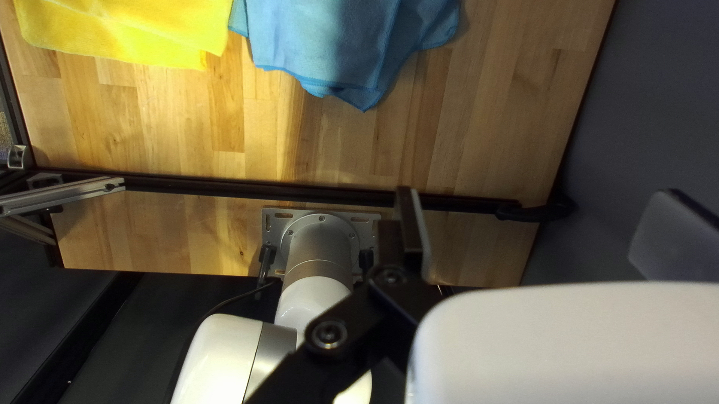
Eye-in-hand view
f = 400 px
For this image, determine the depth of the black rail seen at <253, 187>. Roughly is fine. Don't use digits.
Fifty-eight centimetres
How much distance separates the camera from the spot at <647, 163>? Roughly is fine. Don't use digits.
Forty-five centimetres
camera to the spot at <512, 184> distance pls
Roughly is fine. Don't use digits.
Sixty-two centimetres
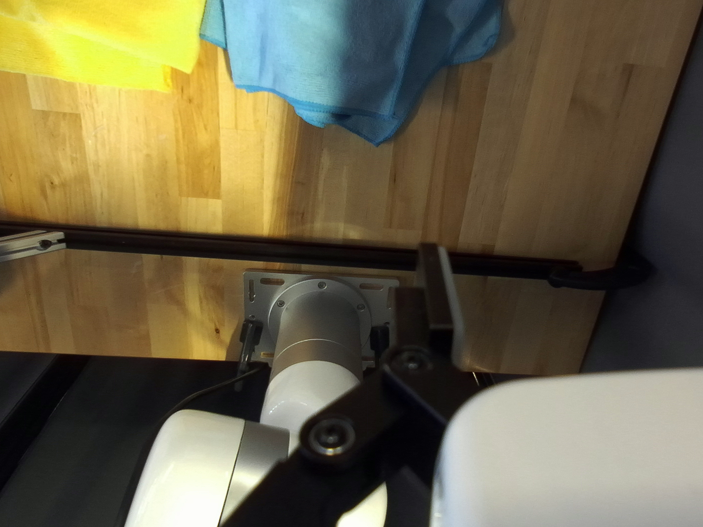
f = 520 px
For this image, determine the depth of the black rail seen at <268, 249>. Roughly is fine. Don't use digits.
Fifty-nine centimetres
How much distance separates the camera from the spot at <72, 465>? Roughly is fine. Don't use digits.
Eighty-five centimetres
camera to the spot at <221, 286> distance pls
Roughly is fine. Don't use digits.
Sixty-two centimetres
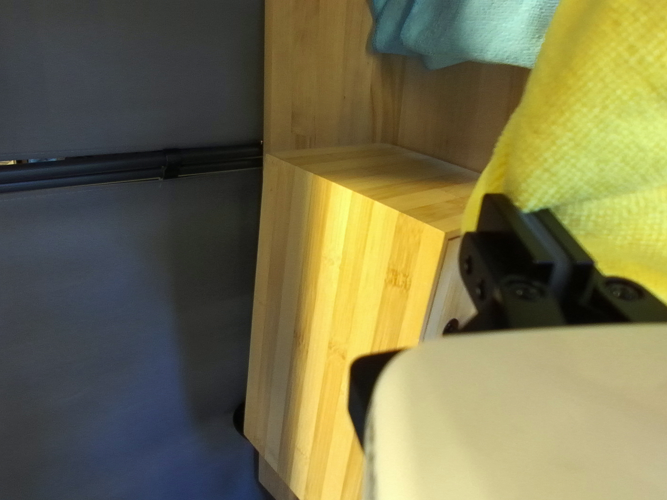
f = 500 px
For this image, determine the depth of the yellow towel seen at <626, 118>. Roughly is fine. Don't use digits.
Twelve centimetres
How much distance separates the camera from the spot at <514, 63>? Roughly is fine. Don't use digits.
Thirty-six centimetres
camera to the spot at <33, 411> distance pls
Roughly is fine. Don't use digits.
Sixty-one centimetres
